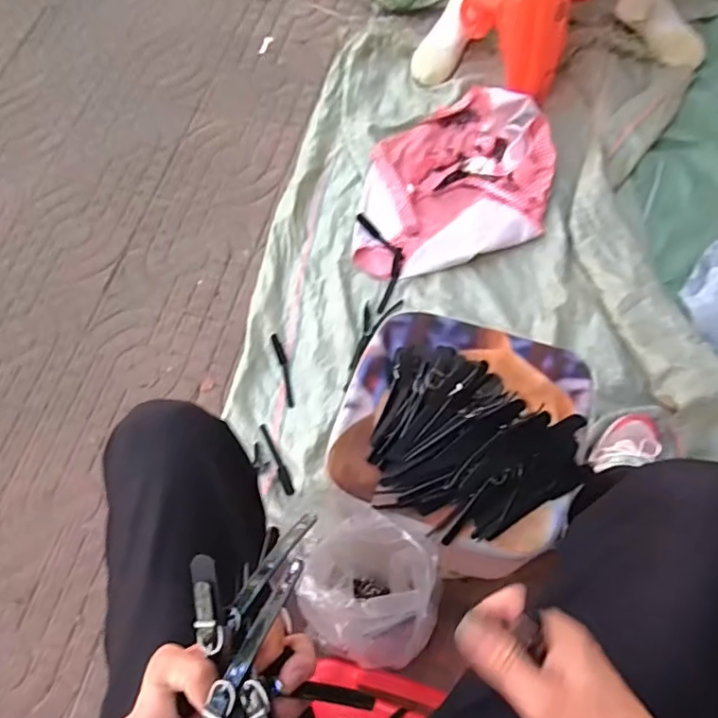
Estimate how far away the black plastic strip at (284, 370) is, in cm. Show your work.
Edges: (274, 333), (293, 408)
True span ≈ 13.2 cm
Span in pixels = √((293 - 274)² + (408 - 333)²) = 77 px
Focal length ≈ 550 px
Distance = focal length · true span / span in pixels = 550 · 13.2 / 77 = 94.3 cm
